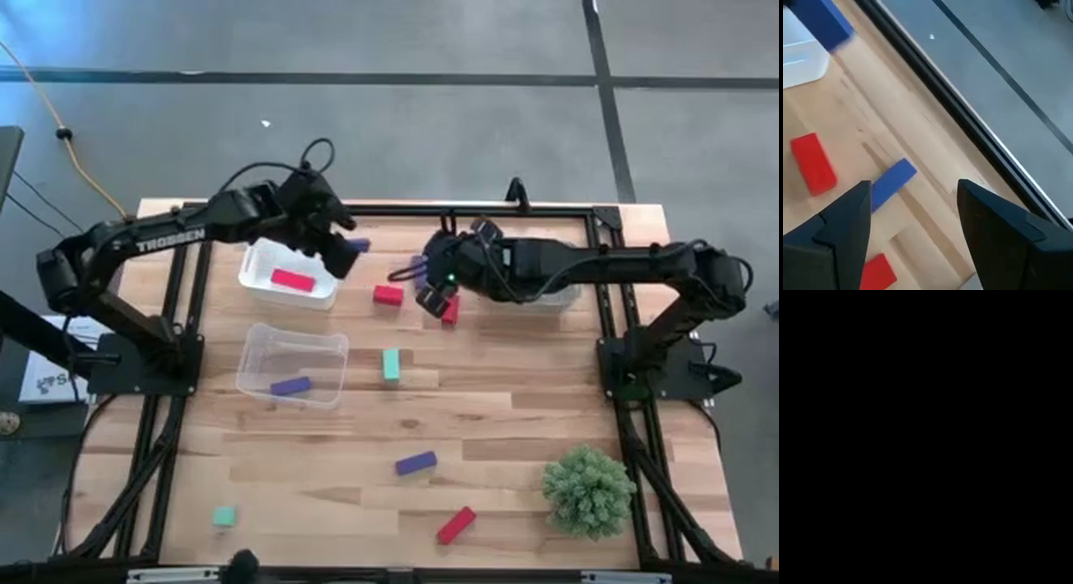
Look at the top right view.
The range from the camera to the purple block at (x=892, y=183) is 31 cm.
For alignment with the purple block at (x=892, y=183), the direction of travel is left.
